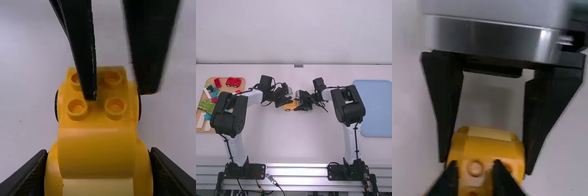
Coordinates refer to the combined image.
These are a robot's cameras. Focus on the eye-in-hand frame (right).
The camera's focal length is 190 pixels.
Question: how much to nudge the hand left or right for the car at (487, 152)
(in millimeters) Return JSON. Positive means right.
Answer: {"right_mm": 7}

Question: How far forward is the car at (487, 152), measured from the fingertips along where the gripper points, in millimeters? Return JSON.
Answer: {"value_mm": 16}

